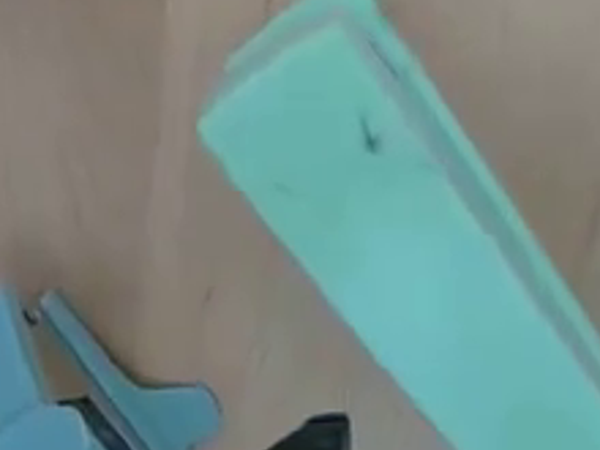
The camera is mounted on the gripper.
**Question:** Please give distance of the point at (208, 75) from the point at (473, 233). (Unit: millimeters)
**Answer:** It's about 74 millimeters.

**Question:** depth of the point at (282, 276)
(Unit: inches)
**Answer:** The point at (282, 276) sits about 8 inches away.

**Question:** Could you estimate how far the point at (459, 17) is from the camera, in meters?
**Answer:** 0.18 meters or so.

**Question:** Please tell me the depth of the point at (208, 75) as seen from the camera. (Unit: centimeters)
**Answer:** Somewhere near 19 centimeters.

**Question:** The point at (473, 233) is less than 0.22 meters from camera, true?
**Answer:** yes

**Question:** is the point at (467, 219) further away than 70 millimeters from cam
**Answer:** yes

